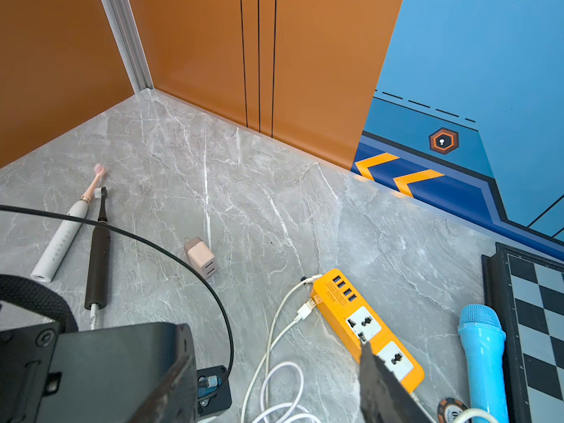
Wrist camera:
(1) Could you estimate how far the poker chip is from the fingertips of the gripper? Round it.
Solution: 0.34 m
(2) What distance is the pink adapter from the camera at? Round it.
Solution: 0.39 m
(3) what's the side-to-side gap from the fingers to the orange power strip
Round it.
Solution: right 0.11 m
(4) teleop check: sideways distance from claw to the blue toy microphone? Round it.
Solution: right 0.24 m
(5) The pink adapter, left of the hand or right of it?
Solution: left
(6) Ignoring left-right and up-down, how far ahead of the fingers along the approach axis is the blue toy microphone? Round it.
Solution: 0.16 m
